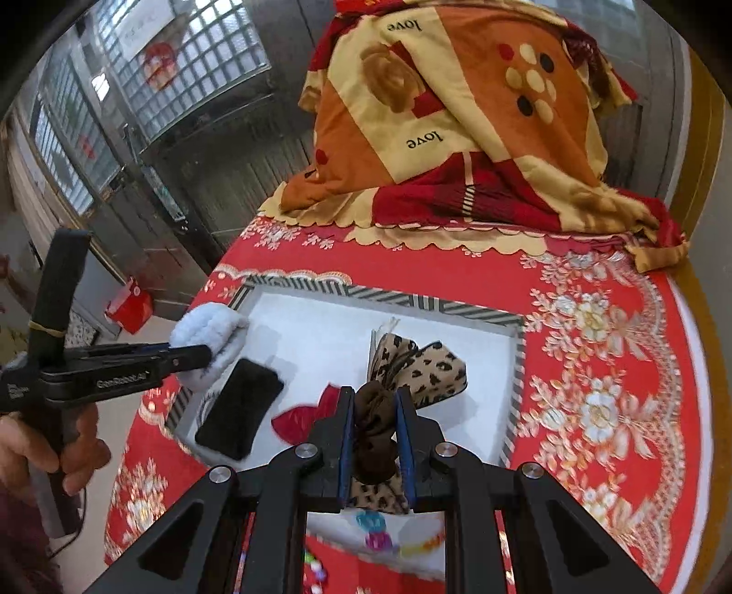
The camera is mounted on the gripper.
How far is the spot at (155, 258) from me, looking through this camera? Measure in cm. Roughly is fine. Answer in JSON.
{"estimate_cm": 126}

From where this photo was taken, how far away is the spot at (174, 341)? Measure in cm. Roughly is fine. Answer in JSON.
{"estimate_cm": 20}

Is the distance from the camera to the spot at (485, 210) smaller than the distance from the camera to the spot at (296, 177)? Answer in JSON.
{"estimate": true}

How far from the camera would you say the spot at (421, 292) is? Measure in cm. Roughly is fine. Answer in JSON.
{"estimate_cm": 31}

